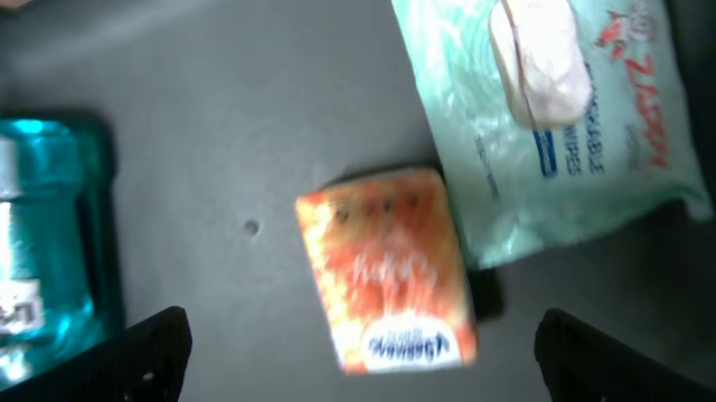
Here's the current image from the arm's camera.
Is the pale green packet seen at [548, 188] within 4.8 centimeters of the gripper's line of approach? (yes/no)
No
